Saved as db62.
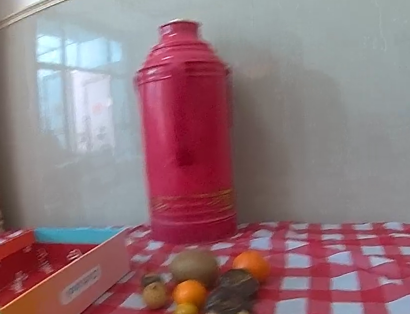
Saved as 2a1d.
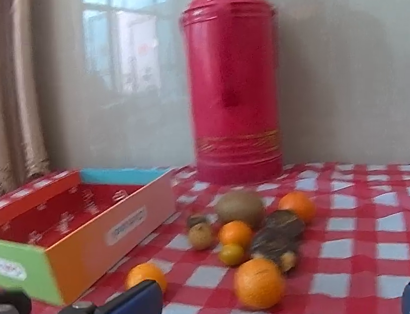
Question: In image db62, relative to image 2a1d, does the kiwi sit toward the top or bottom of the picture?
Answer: bottom

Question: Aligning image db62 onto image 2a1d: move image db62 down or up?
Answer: up

